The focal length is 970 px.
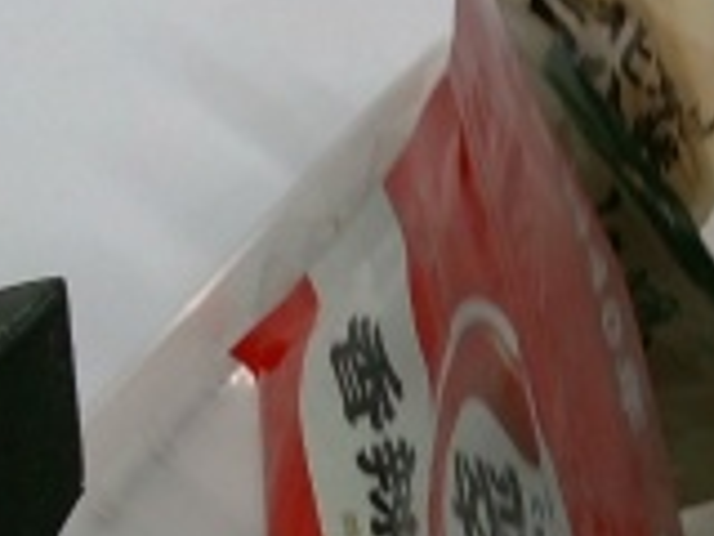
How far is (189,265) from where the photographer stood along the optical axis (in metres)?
0.323

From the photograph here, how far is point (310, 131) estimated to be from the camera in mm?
344

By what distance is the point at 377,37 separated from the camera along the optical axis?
358mm

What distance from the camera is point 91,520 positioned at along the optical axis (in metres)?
0.294

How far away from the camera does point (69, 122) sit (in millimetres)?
336

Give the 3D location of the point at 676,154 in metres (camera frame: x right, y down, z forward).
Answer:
(0.076, -0.027, 0.228)

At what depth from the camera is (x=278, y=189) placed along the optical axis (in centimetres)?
33.5

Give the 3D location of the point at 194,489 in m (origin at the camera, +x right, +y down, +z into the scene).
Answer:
(-0.050, 0.068, 0.300)

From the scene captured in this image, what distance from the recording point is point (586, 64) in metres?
0.247

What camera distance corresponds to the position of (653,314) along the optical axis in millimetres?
223

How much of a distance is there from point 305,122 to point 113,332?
99 millimetres

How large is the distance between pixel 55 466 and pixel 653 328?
165 millimetres

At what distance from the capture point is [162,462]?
302 millimetres

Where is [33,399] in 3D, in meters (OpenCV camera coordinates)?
(-0.029, 0.012, 0.089)
